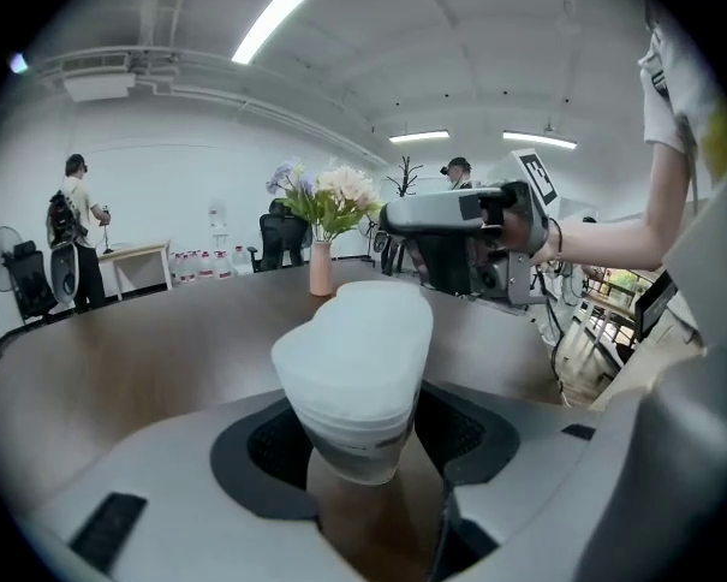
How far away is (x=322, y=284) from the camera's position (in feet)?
1.38

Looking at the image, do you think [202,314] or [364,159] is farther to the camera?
[364,159]

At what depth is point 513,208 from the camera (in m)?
0.12

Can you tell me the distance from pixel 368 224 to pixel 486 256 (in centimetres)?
489.9

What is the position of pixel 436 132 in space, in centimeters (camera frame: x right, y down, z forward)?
(127.8, -277.5, 247.5)

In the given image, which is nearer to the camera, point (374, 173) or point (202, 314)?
point (202, 314)

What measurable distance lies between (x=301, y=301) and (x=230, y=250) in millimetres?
2834

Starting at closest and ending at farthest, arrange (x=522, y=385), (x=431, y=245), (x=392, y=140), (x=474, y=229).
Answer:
1. (x=474, y=229)
2. (x=431, y=245)
3. (x=522, y=385)
4. (x=392, y=140)

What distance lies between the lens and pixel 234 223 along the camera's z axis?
7.953 ft

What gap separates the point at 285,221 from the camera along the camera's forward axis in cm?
155.5

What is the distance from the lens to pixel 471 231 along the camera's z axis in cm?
12.3

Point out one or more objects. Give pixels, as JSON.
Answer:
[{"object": "tilted container", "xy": [356, 361]}]

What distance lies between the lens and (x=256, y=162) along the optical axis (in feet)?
7.79

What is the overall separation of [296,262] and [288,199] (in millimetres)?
1570

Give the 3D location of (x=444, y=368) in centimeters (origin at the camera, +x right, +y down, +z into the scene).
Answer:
(12.0, 11.5, 24.5)

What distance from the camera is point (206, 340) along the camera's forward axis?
231 millimetres

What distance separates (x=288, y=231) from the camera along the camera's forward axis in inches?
64.34

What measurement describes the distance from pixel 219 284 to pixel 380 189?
504.5cm
